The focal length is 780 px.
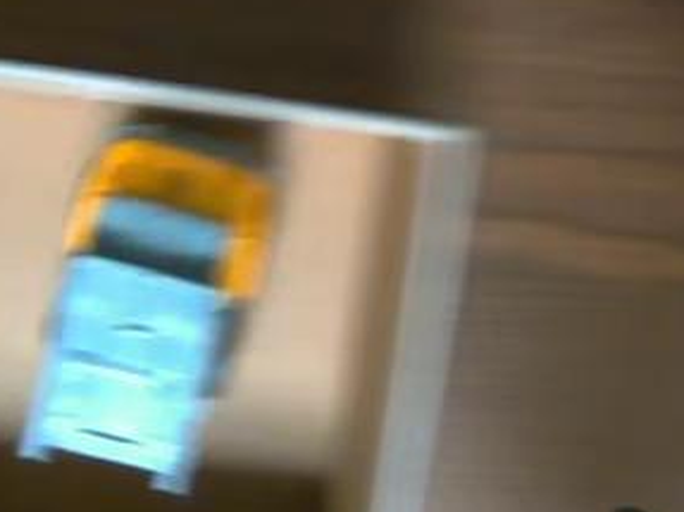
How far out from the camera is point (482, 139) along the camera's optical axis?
28.9cm

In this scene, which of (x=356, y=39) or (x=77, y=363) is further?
(x=356, y=39)

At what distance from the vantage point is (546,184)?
11.59 inches

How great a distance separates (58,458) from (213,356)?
0.364 feet

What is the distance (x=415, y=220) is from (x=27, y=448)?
18.5 cm

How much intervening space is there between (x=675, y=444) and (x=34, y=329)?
0.26m

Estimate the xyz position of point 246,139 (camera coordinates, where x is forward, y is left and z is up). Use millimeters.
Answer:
(279, 35, 42)

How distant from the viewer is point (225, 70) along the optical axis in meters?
0.28

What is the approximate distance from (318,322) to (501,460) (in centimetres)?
9.3

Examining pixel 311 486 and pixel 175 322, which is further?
pixel 311 486

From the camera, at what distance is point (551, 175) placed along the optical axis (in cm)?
29.4

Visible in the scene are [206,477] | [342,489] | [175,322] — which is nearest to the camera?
[175,322]

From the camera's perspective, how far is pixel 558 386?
0.31m

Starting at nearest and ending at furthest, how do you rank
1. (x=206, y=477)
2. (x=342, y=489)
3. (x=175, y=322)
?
(x=175, y=322), (x=342, y=489), (x=206, y=477)

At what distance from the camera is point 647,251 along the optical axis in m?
0.30

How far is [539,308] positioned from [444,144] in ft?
0.43

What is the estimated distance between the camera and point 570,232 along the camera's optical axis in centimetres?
29.8

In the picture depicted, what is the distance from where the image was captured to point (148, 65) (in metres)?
0.27

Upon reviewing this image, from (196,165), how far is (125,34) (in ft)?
0.22

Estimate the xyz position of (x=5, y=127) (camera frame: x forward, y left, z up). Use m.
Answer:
(0.268, 0.120, 0.046)

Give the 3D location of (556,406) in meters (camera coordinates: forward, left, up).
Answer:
(0.309, -0.084, -0.059)

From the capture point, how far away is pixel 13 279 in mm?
276

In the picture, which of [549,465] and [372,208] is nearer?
[372,208]
